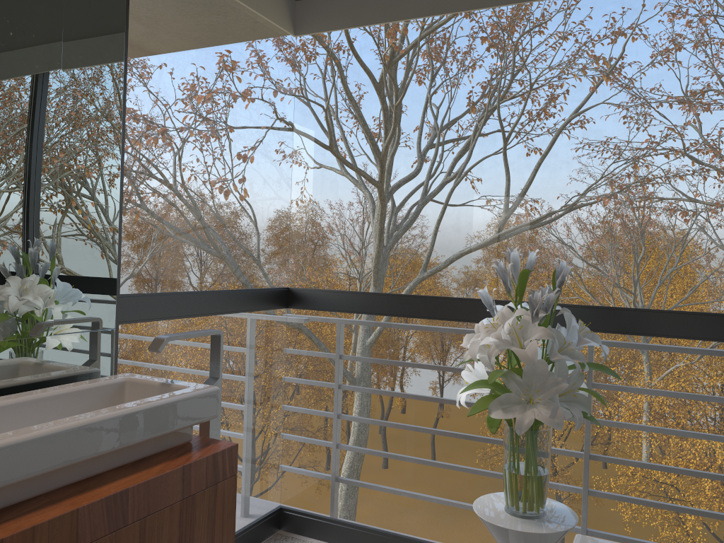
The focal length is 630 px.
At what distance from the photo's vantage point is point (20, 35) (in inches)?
61.7

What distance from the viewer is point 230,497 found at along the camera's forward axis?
1672mm

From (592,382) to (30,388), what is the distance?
4.93 metres

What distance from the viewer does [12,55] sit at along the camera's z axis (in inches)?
61.0

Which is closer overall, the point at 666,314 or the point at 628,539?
the point at 666,314

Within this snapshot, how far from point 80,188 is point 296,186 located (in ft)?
12.3

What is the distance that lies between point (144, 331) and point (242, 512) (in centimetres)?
4597

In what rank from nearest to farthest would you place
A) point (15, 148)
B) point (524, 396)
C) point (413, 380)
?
point (15, 148) → point (524, 396) → point (413, 380)

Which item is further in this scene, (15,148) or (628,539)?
(628,539)

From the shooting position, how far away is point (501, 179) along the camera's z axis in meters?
4.60

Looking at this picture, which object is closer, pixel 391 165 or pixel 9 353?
pixel 9 353

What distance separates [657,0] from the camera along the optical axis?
4094 mm

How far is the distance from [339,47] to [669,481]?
22.9m

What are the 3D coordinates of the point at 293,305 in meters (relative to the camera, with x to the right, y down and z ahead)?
(-0.30, 0.18, 2.77)

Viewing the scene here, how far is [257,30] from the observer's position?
780 cm

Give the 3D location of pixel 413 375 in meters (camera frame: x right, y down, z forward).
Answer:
(0.39, 0.82, 4.67)

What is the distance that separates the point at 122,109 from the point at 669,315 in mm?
1894

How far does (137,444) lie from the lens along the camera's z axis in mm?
1515

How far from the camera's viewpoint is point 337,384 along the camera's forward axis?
23.7ft

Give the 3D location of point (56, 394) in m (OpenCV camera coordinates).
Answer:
(-0.77, 0.33, 1.58)

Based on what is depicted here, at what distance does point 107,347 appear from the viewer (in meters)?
1.87

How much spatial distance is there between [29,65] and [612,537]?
17.5 ft

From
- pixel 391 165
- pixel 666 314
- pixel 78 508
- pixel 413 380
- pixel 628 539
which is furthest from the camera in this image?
pixel 391 165
